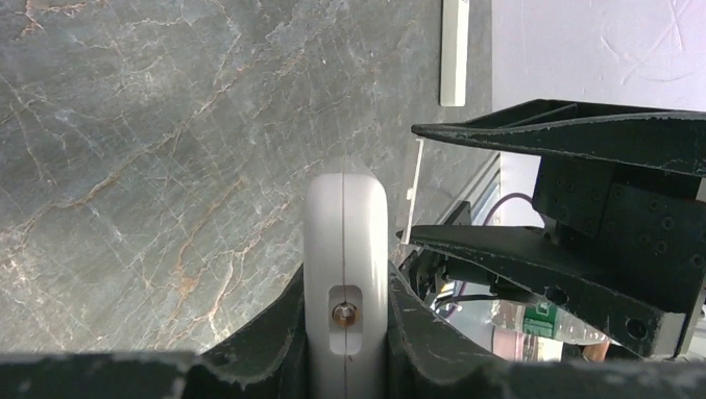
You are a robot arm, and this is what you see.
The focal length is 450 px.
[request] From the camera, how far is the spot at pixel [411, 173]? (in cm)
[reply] roughly 47.7 centimeters
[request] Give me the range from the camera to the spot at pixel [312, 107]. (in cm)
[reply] roughly 31.7 centimeters
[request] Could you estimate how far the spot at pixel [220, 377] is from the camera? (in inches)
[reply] roughly 1.7 inches
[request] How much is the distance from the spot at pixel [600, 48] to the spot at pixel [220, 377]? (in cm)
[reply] roughly 76.2 centimeters
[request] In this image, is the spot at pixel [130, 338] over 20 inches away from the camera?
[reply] nope
